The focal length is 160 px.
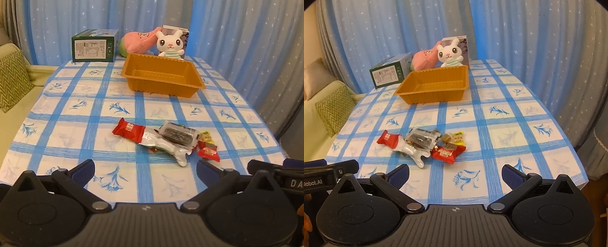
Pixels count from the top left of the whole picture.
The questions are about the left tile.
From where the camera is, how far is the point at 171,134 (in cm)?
34.4

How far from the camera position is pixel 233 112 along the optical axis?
0.520 m

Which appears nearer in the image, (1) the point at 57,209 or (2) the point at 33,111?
(1) the point at 57,209

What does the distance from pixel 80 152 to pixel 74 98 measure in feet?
0.709

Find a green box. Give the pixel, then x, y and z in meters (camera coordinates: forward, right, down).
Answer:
(94, 46), at (0.622, -0.262, -0.356)

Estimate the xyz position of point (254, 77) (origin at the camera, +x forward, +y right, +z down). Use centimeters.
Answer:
(98.6, 80.6, -35.6)

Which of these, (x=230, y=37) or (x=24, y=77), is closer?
(x=230, y=37)

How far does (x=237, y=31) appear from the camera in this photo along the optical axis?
2.567ft

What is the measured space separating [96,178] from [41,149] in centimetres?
15.4

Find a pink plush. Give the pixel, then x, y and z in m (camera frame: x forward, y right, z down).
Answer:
(139, 41), at (0.705, -0.058, -0.416)

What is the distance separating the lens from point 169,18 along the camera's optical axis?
78.0cm

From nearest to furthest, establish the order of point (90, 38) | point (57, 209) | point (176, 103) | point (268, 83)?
point (57, 209) < point (176, 103) < point (90, 38) < point (268, 83)

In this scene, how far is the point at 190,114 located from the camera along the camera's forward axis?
471 millimetres

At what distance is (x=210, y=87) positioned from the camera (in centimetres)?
63.0

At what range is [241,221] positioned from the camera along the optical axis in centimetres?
4.4

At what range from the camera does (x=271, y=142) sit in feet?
1.382

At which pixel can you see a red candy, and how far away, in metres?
(209, 152), 0.321 metres

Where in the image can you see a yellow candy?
(207, 137)

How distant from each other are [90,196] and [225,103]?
0.594m

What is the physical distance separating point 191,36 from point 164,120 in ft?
2.547

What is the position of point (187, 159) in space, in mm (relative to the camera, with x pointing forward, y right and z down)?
(340, 80, 81)

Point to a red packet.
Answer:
(129, 130)

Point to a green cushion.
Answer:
(5,78)
